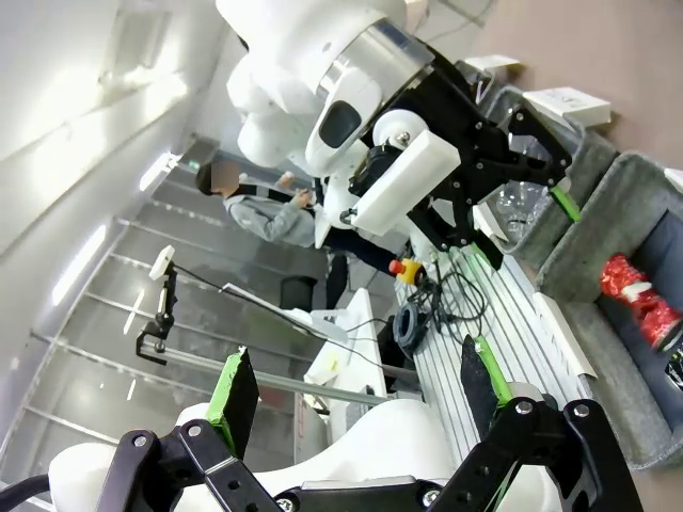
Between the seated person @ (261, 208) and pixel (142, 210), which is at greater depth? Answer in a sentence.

Pixel (142, 210) is more distant.

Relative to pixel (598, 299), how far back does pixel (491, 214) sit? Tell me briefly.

15.2 cm behind.

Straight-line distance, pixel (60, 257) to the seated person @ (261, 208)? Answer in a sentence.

I'd say 149.4 cm.

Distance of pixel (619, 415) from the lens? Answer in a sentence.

Pixel (619, 415) sits about 29.7 cm away.

